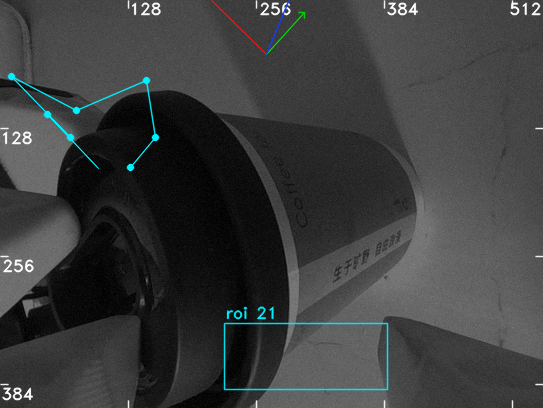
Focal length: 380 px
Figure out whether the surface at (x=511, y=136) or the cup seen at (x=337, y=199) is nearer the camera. the cup seen at (x=337, y=199)
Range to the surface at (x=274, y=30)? approx. 20.1 centimetres
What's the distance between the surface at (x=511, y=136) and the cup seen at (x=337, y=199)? approx. 7.8 centimetres
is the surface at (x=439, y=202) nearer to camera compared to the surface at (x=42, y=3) yep
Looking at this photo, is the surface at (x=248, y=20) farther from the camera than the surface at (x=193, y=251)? yep
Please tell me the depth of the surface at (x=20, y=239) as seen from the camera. approx. 9.4 centimetres
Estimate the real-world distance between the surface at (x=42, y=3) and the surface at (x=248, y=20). approx. 38.3 centimetres
